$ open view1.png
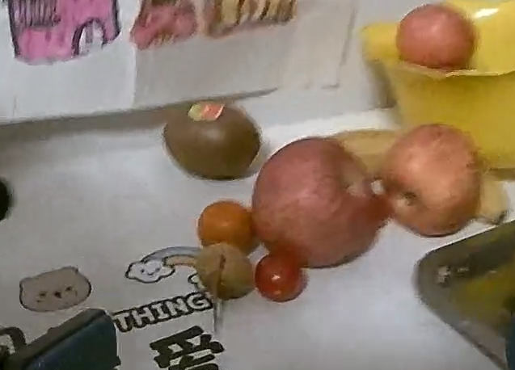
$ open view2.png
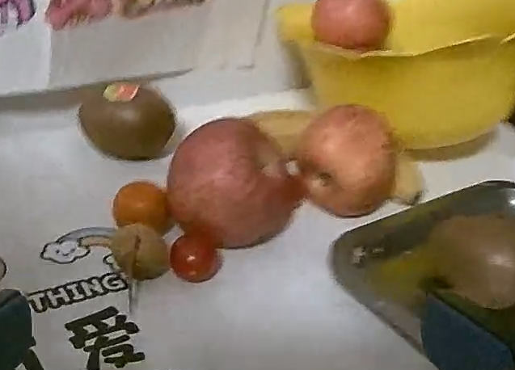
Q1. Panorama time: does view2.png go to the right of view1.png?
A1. yes

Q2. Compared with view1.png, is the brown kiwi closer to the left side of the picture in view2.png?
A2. yes

